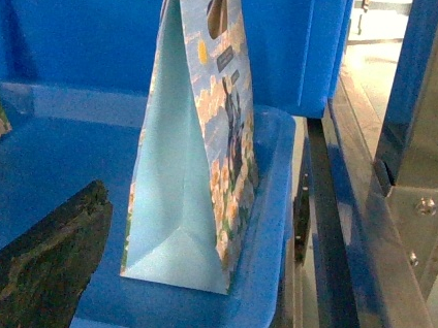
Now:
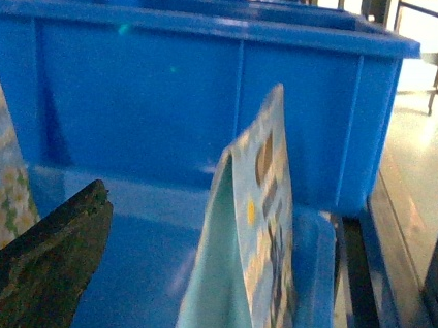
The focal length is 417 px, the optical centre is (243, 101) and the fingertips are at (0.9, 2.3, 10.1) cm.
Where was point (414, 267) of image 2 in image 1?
[368, 148]
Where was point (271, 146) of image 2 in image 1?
[225, 12]
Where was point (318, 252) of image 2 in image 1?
[278, 140]
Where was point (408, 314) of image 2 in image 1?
[359, 178]
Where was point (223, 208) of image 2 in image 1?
[173, 35]
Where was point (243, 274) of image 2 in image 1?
[194, 100]
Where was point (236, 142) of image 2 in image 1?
out of view
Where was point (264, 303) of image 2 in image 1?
[220, 141]
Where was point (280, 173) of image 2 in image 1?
[237, 47]
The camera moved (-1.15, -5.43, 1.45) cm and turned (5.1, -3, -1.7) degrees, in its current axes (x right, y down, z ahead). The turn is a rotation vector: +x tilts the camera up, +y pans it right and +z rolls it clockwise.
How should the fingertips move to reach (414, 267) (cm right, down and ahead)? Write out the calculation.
Match in image 1: (368, 148)
Lens distortion: small
Without the rotation = (368, 148) rotated by (-5.1, 3, 1.7) degrees = (392, 191)
Shift in y = 191 − 267 = -76 px
Pixels from centre = 191 − 101 = 90 px
Depth = (focal length × move down − pixels from centre × move ahead) ÷ shift = (417 × (-5.43) − 90 × 1.45) ÷ (-76) = (-2264.31 − 130.5) ÷ (-76) = -2394.81 ÷ (-76) = 31.5 cm
Right of the camera ≈ 13.0 cm
Down from the camera ≈ 12.7 cm
From the fingertips = (right, down, depth) − fingertips = (13.0, 12.7, 31.5) − (0.9, 2.3, 10.1) = (12.1, 10.4, 21.4) cm
Would closing now pinch that exact spot? no
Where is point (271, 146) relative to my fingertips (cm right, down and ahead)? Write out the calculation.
Match in image 1: (225, 12)
Lens distortion: small
Without the rotation = (225, 12) rotated by (-5.1, 3, 1.7) degrees = (249, 50)
Shift in y = 50 − 146 = -96 px
Pixels from centre = 50 − 101 = -51 px
Depth = (focal length × move down − pixels from centre × move ahead) ÷ shift = (417 × (-5.43) − (-51) × 1.45) ÷ (-96) = (-2264.31 − (-73.95)) ÷ (-96) = -2190.36 ÷ (-96) = 22.8 cm
Right of the camera = (x − centre x) × depth ÷ focal length = (271 − 243) × 22.8 ÷ 417 = 1.5 cm
Down from the camera = (y − centre y) × depth ÷ focal length = (146 − 101) × 22.8 ÷ 417 = 2.5 cm
From the fingertips = (right, down, depth) − fingertips = (1.5, 2.5, 22.8) − (0.9, 2.3, 10.1) = (0.6, 0.2, 12.7) cm
Would closing now pinch that exact spot? no
